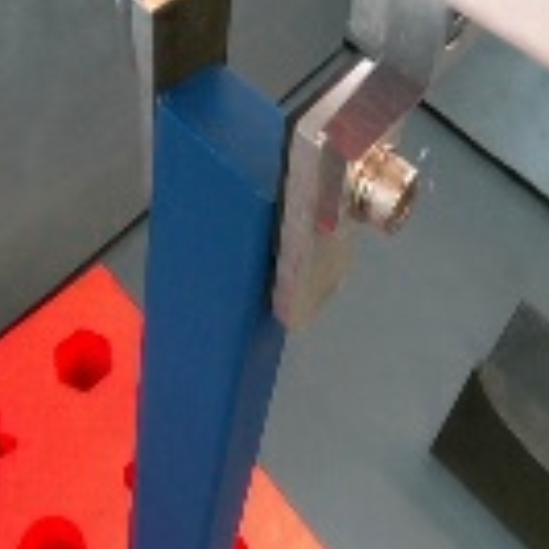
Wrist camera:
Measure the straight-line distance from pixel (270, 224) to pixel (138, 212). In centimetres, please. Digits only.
39.2
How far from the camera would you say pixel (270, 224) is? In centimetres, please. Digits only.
13.1
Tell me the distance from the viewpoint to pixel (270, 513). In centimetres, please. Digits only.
34.7
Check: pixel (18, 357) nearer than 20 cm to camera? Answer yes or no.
no
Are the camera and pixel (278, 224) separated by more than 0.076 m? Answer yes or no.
yes
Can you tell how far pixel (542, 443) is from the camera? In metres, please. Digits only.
0.462
